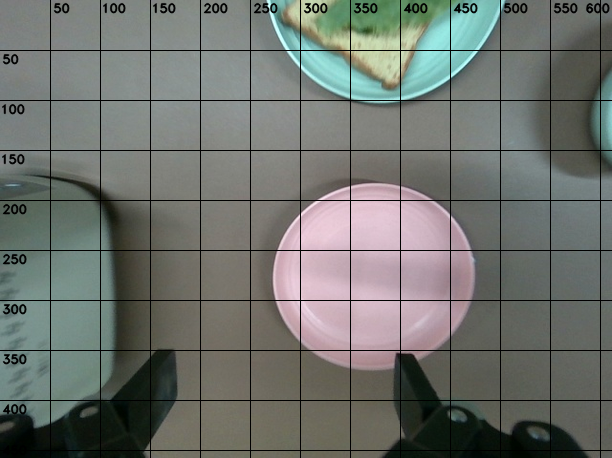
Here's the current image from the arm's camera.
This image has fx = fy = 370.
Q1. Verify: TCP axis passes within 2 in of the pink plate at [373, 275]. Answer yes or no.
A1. no

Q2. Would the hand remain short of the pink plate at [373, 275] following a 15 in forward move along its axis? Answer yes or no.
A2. no

